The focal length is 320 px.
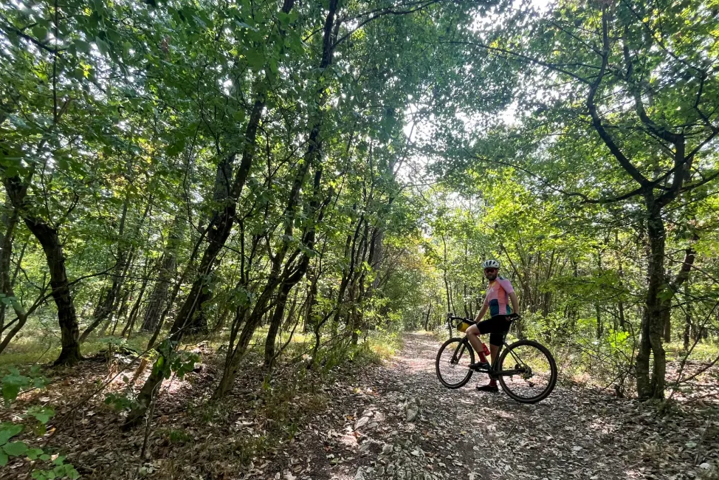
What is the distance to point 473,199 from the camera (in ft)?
46.0

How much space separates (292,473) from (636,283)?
5.99 m

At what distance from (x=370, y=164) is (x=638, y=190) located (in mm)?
4956

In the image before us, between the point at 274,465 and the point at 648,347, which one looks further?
the point at 648,347

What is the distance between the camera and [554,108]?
20.3 ft

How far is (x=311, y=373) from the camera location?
643cm

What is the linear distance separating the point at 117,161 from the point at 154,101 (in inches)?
33.6

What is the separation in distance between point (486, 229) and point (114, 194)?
12729 mm

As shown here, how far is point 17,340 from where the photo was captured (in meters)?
9.53

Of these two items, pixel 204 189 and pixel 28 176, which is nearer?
pixel 28 176

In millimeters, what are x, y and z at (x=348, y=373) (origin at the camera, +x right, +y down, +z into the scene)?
(-239, 3062, 7179)

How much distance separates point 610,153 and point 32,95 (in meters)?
9.27

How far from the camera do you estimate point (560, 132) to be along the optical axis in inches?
258

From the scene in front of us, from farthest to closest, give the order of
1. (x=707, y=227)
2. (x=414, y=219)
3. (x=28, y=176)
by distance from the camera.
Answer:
(x=414, y=219) > (x=707, y=227) > (x=28, y=176)

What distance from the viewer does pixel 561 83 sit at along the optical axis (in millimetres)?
6216

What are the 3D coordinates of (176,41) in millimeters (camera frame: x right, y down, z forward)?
(-2208, -2392, 4081)

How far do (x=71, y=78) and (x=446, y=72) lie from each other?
608 centimetres

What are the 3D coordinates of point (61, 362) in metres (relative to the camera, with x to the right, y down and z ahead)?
(-5.83, 2.42, 6.47)

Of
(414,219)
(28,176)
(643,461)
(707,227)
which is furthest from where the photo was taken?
(414,219)

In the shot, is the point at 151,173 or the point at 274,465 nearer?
the point at 274,465

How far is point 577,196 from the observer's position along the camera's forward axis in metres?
6.01

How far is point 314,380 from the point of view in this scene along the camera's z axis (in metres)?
6.16

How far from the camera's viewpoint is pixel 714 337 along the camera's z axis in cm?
471
